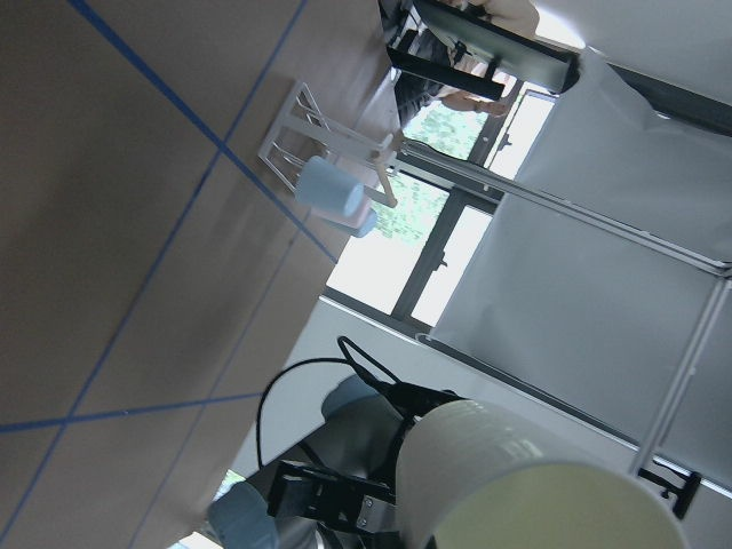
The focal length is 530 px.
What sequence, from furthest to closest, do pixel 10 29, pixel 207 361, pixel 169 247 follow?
pixel 207 361
pixel 169 247
pixel 10 29

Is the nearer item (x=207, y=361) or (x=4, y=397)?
(x=4, y=397)

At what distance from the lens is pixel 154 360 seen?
71.1 centimetres

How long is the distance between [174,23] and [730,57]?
2713 millimetres

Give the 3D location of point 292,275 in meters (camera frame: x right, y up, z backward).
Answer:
(-0.143, 0.005, -1.024)

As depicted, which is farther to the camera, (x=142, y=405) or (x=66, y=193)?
(x=142, y=405)

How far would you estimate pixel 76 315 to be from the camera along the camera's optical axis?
0.54 meters

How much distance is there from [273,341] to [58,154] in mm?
676

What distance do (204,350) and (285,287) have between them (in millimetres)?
235

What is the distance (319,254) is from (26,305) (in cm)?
66.9

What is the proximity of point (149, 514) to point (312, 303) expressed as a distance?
0.52 meters

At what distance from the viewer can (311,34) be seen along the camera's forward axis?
732mm

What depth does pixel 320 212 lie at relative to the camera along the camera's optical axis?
32.48 inches

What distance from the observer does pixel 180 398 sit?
0.82 metres

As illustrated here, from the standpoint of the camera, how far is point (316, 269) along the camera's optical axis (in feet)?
3.70

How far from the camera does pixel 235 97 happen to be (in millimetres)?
635

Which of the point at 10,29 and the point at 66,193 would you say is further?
the point at 66,193

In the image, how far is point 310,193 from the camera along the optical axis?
2.654 ft

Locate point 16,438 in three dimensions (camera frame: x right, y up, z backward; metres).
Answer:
(-0.354, -0.163, -0.535)

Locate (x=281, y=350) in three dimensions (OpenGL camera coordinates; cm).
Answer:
(-18.1, -15.7, -114.1)

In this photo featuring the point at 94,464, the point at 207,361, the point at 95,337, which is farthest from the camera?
the point at 207,361

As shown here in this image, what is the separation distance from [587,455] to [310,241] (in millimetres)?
882

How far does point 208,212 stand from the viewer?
683 millimetres
